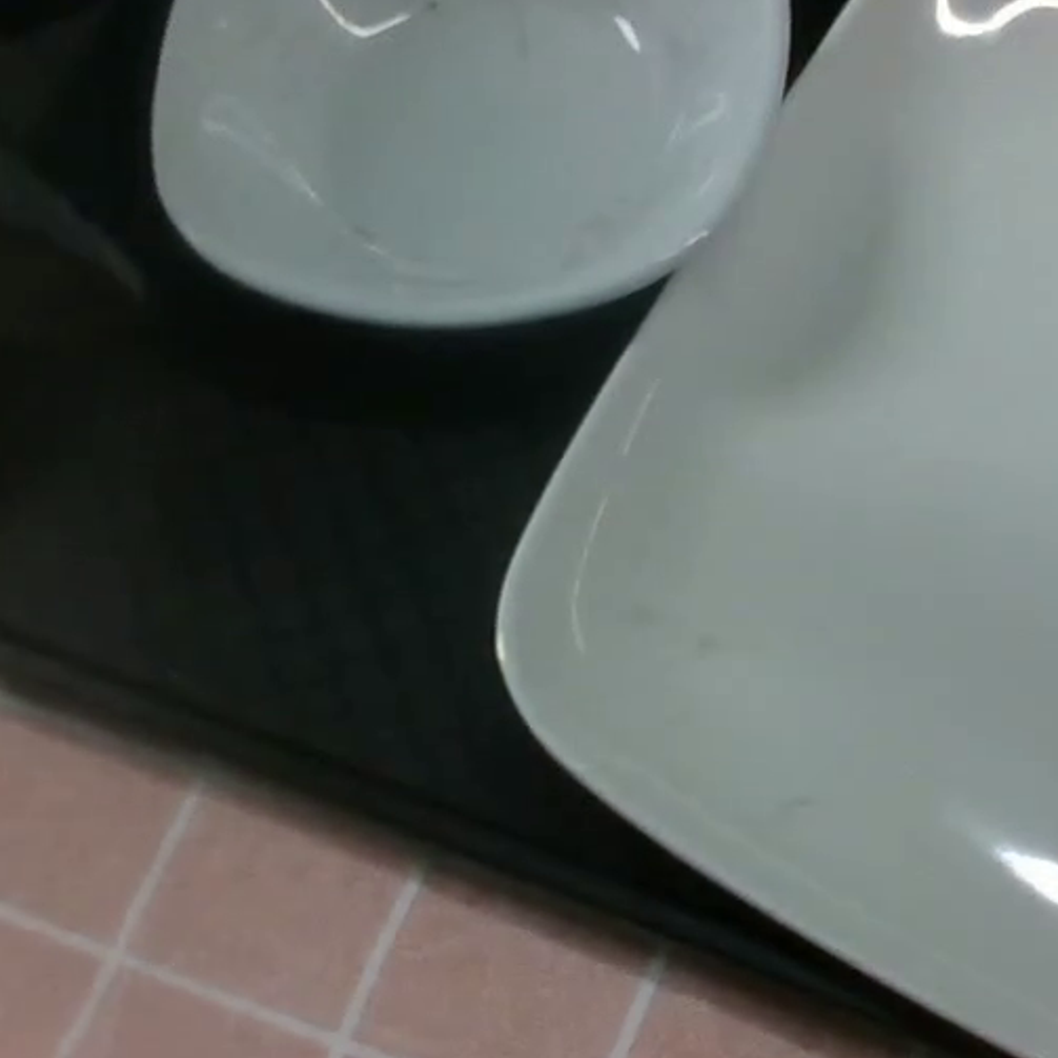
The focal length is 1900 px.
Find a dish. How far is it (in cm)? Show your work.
Location: (470, 95)
Edges: (152, 123), (768, 123)
Size in the image = 768 - 152 = 616 px
Real size ≈ 12.6 cm
Depth = focal length * real size / size in the image = 1900 * 12.6 / 616 = 38.9 cm
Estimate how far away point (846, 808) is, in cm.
34.3
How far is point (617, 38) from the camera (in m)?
0.410
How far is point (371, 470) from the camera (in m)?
0.385
